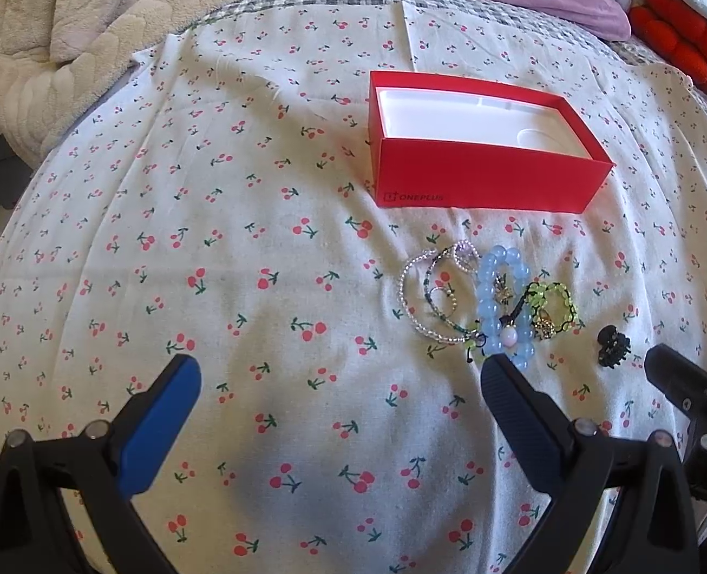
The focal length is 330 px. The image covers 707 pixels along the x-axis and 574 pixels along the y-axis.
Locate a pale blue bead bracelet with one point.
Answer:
(496, 297)

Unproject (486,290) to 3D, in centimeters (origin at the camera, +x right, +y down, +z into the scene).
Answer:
(8.1, 0.3, 19.3)

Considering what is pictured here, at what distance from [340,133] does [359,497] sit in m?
0.25

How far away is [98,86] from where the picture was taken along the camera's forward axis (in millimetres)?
316

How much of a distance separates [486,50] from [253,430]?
451 millimetres

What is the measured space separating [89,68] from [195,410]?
0.54m

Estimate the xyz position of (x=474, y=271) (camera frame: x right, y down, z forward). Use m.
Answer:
(0.076, -0.009, 0.199)

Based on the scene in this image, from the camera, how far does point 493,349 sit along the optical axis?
0.579 ft

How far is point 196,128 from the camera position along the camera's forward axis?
0.26m

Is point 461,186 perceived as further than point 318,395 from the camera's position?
Yes

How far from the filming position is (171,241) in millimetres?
208

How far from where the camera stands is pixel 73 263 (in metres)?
0.21

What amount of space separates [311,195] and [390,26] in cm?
27.4

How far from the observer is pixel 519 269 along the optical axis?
7.89 inches

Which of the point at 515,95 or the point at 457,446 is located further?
the point at 515,95

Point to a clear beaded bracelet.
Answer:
(415,297)

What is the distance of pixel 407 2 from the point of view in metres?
0.30

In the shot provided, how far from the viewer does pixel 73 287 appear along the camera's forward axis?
7.91 inches

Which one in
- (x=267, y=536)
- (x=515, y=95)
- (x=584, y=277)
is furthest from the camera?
(x=515, y=95)
